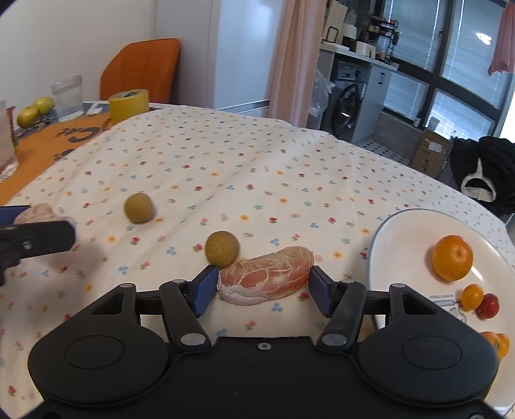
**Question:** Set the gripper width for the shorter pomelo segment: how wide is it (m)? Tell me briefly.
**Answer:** Best guess: 0.027 m.

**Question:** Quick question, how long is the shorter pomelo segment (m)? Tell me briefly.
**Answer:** 0.058 m end to end.

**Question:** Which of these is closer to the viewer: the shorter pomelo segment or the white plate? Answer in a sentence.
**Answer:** The closer one is the shorter pomelo segment.

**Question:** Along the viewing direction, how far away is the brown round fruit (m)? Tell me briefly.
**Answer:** About 0.163 m.

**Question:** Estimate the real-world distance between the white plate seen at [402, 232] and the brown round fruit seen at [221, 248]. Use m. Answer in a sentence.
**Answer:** It's about 0.148 m.

